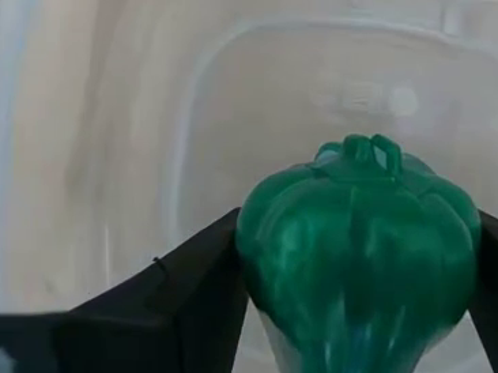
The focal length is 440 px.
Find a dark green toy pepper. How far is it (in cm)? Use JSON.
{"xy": [357, 237], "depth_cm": 7.3}
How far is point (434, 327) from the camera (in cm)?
7.6
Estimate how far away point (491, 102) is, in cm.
12.5
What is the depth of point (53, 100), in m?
0.133
